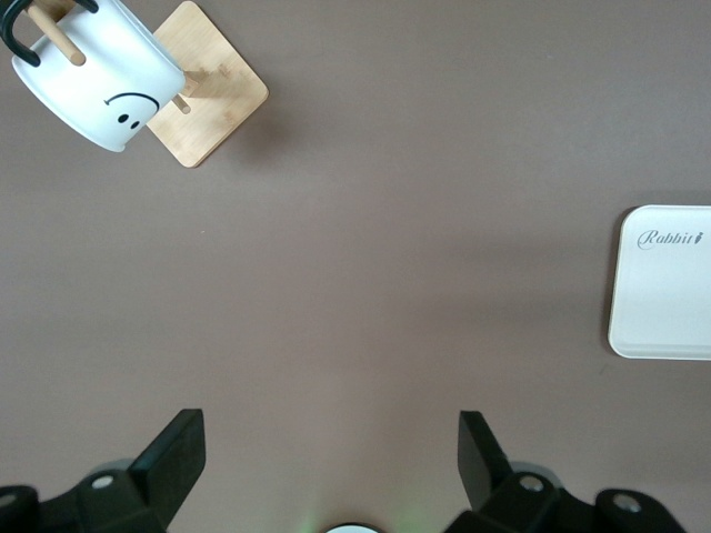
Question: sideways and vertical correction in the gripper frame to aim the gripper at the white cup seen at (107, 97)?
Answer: 17.2 centimetres left, 17.5 centimetres up

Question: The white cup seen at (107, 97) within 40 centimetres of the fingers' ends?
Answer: yep

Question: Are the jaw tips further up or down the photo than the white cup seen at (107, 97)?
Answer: down

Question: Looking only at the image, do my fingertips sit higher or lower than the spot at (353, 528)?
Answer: higher

